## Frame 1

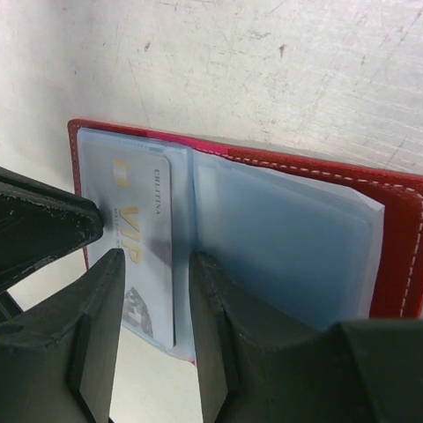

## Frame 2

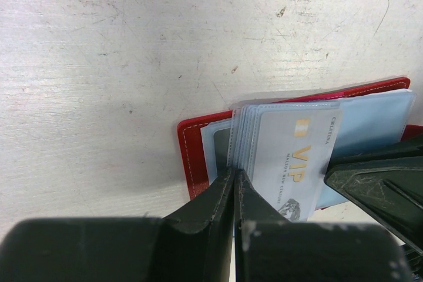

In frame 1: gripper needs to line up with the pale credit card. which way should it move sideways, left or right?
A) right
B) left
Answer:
B) left
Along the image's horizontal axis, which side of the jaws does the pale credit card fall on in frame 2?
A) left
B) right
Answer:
B) right
